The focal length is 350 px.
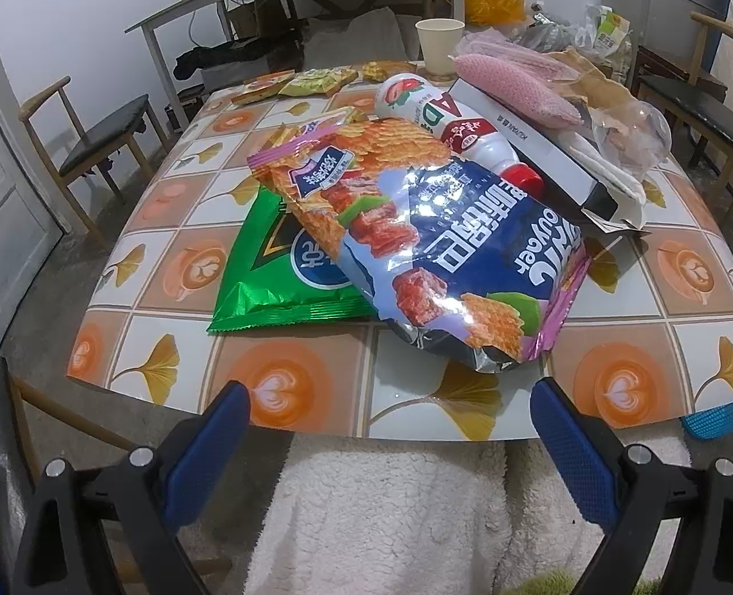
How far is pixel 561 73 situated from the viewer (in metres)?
0.239

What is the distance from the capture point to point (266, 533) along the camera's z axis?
18.7cm

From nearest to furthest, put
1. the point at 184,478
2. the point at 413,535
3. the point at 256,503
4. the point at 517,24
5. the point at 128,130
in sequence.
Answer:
the point at 184,478 < the point at 413,535 < the point at 256,503 < the point at 128,130 < the point at 517,24

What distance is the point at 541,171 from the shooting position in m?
0.228

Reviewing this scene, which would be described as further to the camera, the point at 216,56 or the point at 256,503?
the point at 216,56

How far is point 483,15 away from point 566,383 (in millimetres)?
1843

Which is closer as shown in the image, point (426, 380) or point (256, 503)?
point (426, 380)

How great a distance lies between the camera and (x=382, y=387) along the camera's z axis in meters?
0.193

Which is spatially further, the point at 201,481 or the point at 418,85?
the point at 418,85

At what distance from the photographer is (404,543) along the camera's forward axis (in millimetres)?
159

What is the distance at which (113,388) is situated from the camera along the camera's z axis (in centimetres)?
21.1

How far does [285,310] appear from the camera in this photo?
0.701 feet

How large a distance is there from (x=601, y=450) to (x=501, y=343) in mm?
89

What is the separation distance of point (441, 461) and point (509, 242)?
0.422ft

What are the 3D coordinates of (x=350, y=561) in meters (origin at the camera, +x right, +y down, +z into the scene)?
(-0.012, 0.147, 0.156)

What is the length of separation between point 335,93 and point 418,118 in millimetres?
249

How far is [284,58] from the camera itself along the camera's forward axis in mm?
1147

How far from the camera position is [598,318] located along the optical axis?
19.1 cm

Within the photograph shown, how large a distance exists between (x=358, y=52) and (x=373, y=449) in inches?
61.88

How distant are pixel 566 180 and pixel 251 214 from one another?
0.235 metres

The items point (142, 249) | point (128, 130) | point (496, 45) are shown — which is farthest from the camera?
point (128, 130)

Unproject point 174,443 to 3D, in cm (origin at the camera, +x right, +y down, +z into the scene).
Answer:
(-4.9, 3.7, 7.4)

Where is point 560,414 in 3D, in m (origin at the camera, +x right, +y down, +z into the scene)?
(0.054, 0.033, 0.084)
